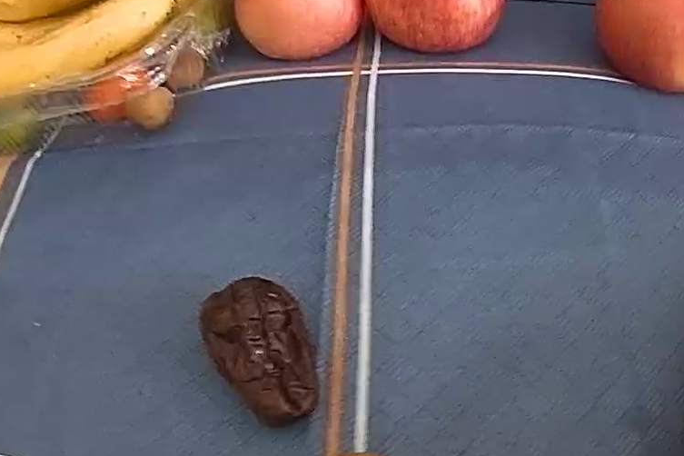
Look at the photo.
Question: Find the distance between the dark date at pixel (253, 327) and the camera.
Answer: 19.0 cm or so.

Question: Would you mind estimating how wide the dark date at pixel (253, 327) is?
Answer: 3.5 cm wide.

